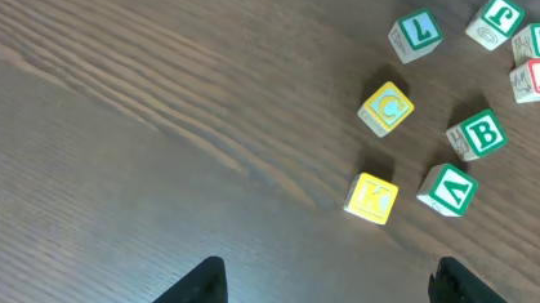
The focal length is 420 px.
(1) aligned with the green-faced cube @ column 416, row 35 within 1 inch? Yes or no?
Solution: no
(2) aligned with the yellow cube @ column 373, row 192 within 2 inches? Yes or no?
Solution: no
(3) How distant is the red-faced cube @ column 539, row 76 from the gripper fingertips?
Solution: 12.2 inches
(4) Going 20 inches along the direction the fingers point: short of the green-faced cube @ column 416, row 35 still? Yes or no?
Solution: no
